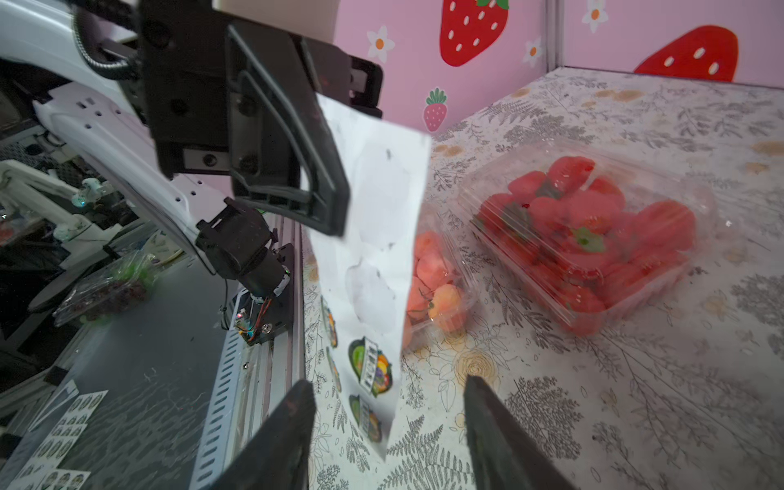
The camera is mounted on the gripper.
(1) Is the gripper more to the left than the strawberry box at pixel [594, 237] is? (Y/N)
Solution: Y
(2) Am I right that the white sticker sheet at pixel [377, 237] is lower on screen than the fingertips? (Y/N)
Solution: N.
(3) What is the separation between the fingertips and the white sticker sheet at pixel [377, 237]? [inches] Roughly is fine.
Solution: I'd put it at 2 inches.
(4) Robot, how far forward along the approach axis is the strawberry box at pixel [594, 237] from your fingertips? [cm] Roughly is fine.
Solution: 16 centimetres ahead.
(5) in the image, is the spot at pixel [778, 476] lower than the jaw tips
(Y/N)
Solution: Y.
